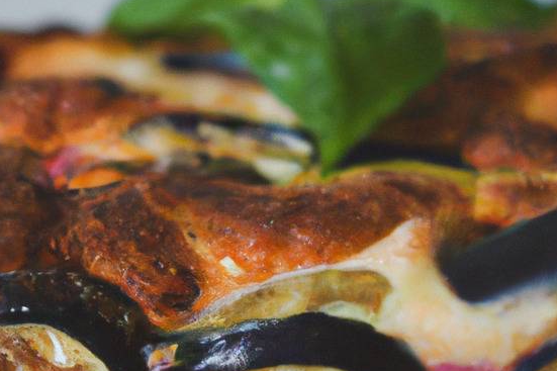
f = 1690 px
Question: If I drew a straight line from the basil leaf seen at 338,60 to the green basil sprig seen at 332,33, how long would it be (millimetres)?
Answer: Around 11 millimetres.

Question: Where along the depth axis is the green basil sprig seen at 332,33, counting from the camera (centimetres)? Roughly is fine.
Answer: Around 42 centimetres.

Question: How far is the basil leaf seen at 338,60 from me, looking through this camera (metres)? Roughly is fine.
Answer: Around 0.41 metres.

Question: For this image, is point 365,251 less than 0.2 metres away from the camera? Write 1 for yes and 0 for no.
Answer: 0

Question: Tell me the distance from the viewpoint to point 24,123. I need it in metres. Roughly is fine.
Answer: Around 0.44 metres.

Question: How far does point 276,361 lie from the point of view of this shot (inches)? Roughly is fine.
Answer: Around 14 inches.

